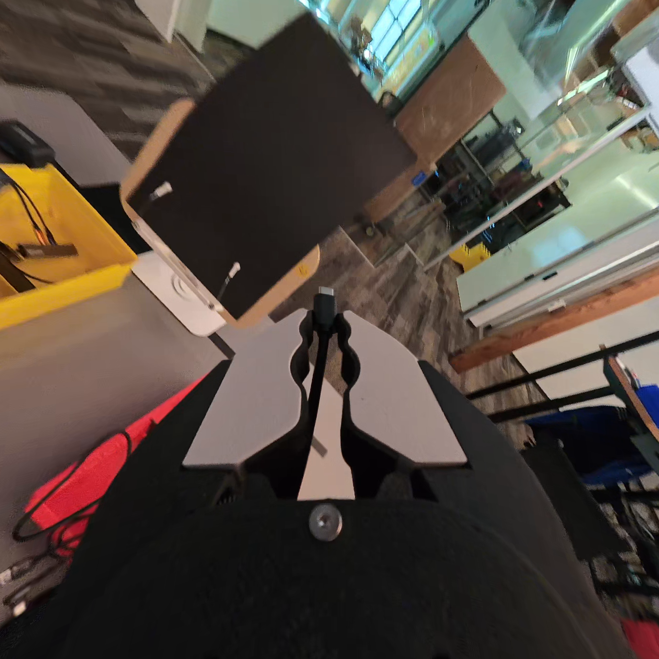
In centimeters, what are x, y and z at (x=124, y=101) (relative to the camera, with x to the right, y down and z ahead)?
(-133.7, -149.2, 180.6)

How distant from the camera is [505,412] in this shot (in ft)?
7.333

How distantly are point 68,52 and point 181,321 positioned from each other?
7.787 ft

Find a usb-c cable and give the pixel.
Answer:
[323,304]

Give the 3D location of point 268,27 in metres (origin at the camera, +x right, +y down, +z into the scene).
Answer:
(-0.785, -3.909, 3.584)

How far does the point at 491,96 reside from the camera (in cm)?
220.5

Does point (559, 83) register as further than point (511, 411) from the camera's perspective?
Yes

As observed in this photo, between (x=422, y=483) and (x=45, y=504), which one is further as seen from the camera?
(x=45, y=504)

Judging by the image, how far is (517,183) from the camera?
4.724m

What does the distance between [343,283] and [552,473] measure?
1.845 meters

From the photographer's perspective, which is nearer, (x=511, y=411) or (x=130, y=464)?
(x=130, y=464)

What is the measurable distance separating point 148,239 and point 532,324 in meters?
2.978

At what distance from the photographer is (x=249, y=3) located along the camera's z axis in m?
3.163

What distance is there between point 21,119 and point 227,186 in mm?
534

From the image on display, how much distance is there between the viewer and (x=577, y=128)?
386.3 centimetres

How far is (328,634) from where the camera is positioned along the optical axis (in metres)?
0.038

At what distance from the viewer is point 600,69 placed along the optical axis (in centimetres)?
371.1

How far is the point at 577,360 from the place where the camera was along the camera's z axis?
1.478m
